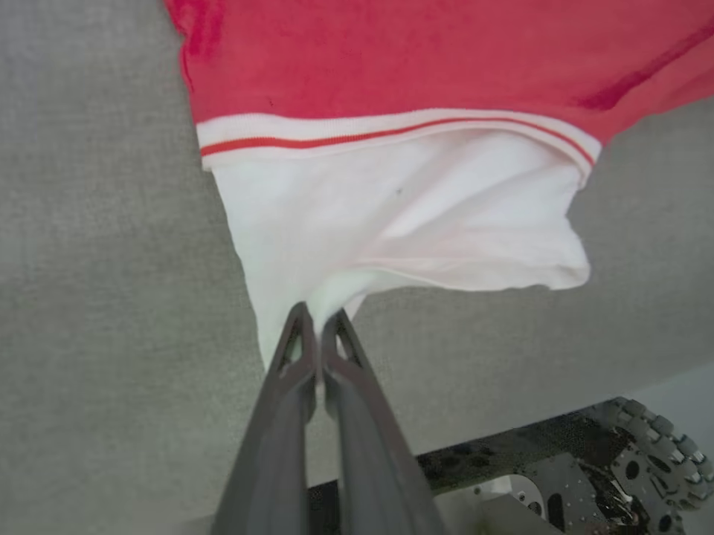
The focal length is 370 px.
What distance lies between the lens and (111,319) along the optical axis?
0.145 metres

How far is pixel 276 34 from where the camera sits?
0.147m

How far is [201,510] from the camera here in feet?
0.549

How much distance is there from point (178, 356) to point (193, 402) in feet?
0.076

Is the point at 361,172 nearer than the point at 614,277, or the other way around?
the point at 361,172

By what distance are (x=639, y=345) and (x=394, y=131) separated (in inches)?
7.24

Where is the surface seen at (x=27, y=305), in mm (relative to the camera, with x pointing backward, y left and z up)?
(-136, 136, -16)

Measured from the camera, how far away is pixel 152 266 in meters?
0.147

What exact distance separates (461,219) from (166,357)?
142 mm

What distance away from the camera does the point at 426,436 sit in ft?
0.642

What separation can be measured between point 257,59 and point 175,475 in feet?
0.628

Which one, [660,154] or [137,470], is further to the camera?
[660,154]

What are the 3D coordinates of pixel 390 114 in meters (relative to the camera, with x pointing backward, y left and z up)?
(-0.162, -0.015, 0.069)

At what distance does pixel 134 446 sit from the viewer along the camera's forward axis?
6.17 inches

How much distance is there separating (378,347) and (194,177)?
0.388 feet

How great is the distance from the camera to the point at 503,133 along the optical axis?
172mm

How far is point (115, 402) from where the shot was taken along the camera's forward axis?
0.497 ft

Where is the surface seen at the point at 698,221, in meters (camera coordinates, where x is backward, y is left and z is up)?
(-0.216, -0.193, 0.026)

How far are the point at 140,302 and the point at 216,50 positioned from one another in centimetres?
11.2

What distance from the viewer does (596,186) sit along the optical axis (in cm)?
20.4
